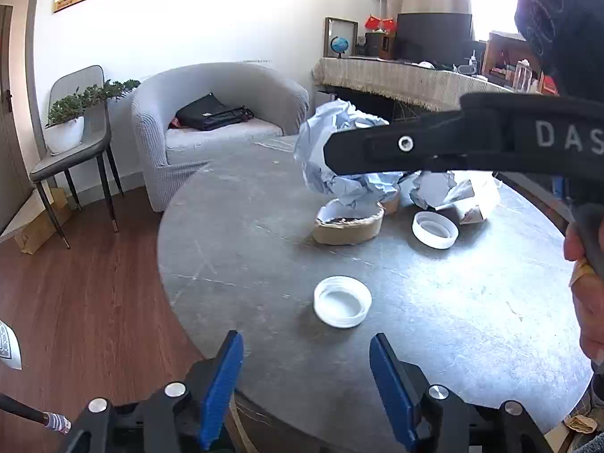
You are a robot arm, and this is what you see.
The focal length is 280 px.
* **distance camera to the white lid seen at x=343, y=301 (m):** 0.157
* **the white lid seen at x=343, y=301 - width (m):** 0.032
